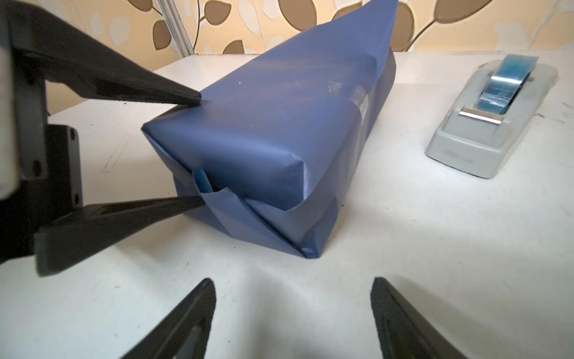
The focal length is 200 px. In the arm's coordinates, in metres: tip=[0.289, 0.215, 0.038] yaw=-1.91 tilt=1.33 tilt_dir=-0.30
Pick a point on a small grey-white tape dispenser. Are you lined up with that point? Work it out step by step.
Small grey-white tape dispenser: pixel (499, 91)
Going straight down, the gripper lands at: (299, 313)
Gap right in the image ≈ 0.175 m
Gap up in the image ≈ 0.127 m
Image right, in the arm's axes = (cos(yaw), sin(yaw)) = (cos(-1.91), sin(-1.91)) = (-0.333, -0.943)
Image up, in the arm's axes = (-sin(yaw), cos(yaw)) = (0.943, -0.333)
Move = gap right * image right + gap up * image up = 0.175 * (-0.333, -0.943) + 0.127 * (0.943, -0.333) = (0.061, -0.207) m
New position = tip + move = (0.289, 0.215) + (0.061, -0.207) = (0.350, 0.008) m
Length of the move = sqrt(0.061^2 + (-0.207)^2) = 0.216 m
Lined up (within 0.02 m)? 0.216 >= 0.02, so no
